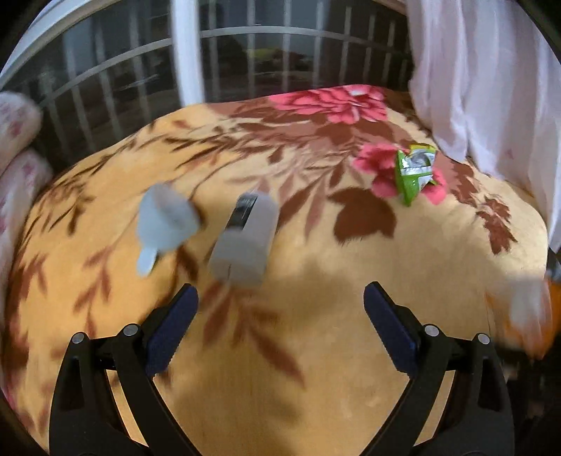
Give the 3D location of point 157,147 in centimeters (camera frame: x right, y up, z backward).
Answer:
(-23.2, 15.0, -33.4)

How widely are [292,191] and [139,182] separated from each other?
231mm

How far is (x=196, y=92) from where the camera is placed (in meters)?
0.404

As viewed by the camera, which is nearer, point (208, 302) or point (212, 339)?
point (212, 339)

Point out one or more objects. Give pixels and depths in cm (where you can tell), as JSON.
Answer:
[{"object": "yellow blanket", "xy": [316, 351], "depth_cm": 13.9}, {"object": "crumpled green wrapper", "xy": [414, 168], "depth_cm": 25.1}, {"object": "white curtain", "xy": [491, 88]}, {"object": "white cylindrical bottle", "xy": [245, 239], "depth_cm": 16.8}, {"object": "barred window", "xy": [245, 53]}, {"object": "pale blue funnel-shaped cup", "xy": [165, 225], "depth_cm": 16.6}]

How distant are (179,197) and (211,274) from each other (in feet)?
0.280

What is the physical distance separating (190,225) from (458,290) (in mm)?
279

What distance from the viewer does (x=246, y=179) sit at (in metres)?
0.277

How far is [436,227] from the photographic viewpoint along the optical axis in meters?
0.240

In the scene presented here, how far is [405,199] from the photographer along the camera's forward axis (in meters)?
0.260

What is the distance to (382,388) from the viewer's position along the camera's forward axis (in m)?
0.107

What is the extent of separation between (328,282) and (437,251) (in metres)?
0.146

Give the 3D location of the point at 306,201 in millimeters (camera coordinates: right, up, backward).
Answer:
(29, 32, -256)

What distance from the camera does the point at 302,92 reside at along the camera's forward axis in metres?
0.506

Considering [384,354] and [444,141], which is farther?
[444,141]

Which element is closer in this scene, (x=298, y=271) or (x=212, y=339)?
(x=212, y=339)

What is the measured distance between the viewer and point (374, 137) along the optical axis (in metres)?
0.395

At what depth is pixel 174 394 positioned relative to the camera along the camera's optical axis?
10.5 centimetres
